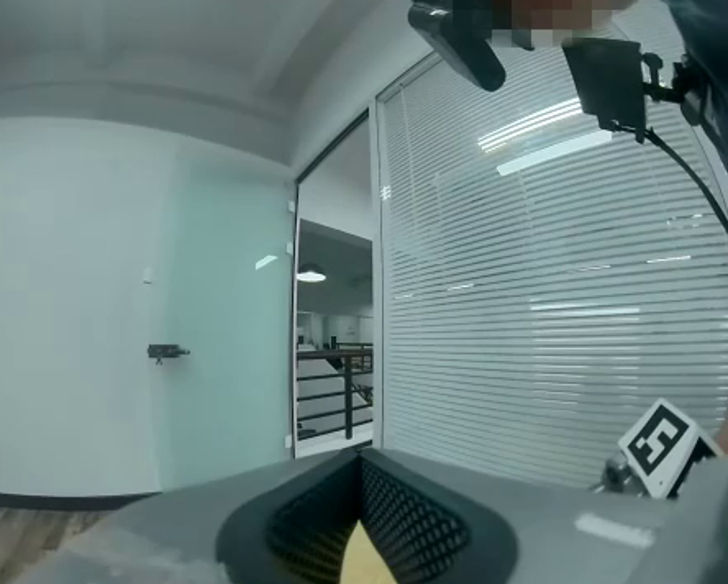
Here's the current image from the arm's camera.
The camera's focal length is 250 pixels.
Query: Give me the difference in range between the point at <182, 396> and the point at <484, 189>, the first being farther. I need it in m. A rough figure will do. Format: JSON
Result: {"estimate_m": 0.41}
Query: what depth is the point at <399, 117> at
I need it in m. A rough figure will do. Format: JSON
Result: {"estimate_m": 1.06}
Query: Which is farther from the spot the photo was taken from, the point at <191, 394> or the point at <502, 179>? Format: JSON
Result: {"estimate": "point at <191, 394>"}
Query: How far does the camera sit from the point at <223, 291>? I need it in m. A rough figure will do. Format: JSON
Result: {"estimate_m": 1.42}
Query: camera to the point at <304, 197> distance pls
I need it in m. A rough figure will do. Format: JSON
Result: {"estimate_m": 1.89}
